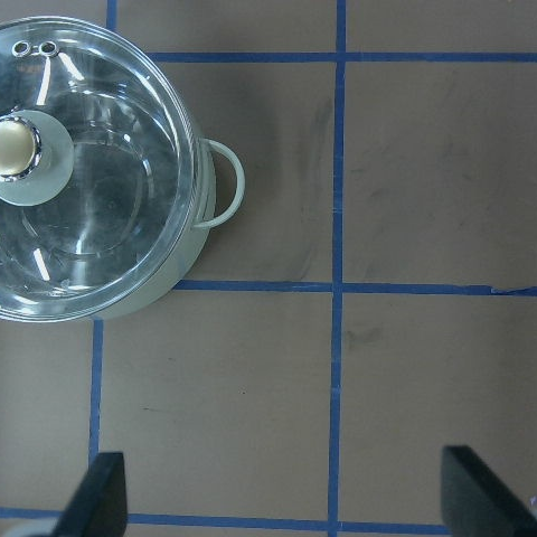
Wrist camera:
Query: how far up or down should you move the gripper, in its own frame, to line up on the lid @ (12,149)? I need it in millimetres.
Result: Shift 121 millimetres up.
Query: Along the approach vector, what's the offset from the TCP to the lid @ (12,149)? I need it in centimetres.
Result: The lid @ (12,149) is 20 centimetres ahead.
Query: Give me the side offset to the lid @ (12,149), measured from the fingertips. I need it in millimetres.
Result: Roughly 165 millimetres left for the lid @ (12,149).
